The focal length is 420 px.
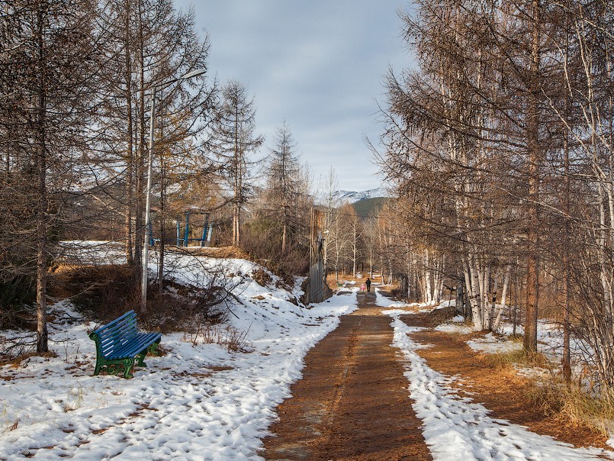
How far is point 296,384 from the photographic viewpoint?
741 centimetres

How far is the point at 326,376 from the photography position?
26.2 feet

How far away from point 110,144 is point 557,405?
914cm

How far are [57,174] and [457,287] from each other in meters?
15.8

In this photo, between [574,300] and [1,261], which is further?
[1,261]

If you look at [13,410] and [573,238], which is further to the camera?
[573,238]

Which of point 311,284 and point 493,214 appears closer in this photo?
point 493,214

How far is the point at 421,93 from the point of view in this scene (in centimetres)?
945

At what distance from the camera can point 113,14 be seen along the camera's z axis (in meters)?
11.6

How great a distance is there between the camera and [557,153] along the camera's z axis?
822cm

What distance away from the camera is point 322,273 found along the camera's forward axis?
114 ft

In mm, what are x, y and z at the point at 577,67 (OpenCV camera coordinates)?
(4598, -2767, 7236)

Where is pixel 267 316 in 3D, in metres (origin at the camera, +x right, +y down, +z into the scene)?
(-1.48, 3.22, 15.67)

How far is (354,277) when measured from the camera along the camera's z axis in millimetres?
70177

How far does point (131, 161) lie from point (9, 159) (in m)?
3.90

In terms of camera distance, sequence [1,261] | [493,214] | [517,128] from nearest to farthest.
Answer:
[1,261] < [517,128] < [493,214]

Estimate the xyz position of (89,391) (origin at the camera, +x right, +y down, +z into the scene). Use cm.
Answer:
(-311, 230, 598)

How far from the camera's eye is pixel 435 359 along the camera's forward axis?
30.9 feet

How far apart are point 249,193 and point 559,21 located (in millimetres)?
15394

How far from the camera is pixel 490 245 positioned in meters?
8.78

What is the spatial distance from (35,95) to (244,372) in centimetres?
559

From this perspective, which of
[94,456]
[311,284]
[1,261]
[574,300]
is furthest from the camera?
[311,284]

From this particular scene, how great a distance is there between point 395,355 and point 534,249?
13.1ft
